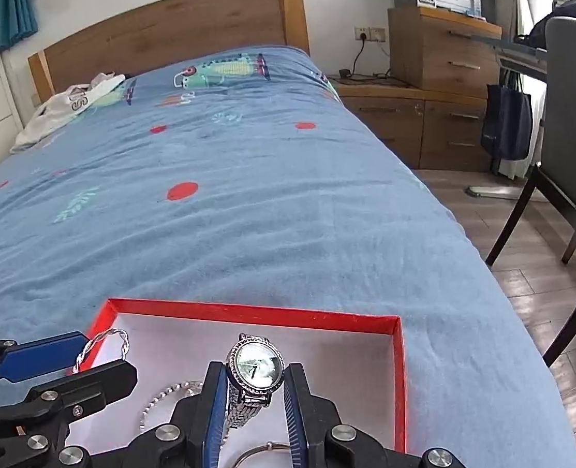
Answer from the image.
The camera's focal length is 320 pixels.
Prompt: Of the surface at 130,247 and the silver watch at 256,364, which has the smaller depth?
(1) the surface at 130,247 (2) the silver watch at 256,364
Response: 2

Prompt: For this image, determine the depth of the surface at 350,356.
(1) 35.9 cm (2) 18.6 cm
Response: 2

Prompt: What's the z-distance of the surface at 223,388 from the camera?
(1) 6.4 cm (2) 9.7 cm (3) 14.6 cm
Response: 2

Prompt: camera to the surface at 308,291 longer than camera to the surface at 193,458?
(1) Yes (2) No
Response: 1

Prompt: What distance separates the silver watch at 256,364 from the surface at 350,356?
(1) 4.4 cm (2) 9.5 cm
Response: 2

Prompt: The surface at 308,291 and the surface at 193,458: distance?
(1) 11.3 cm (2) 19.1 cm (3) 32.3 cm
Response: 2

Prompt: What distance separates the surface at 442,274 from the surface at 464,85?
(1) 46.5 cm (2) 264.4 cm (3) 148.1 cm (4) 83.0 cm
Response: 3

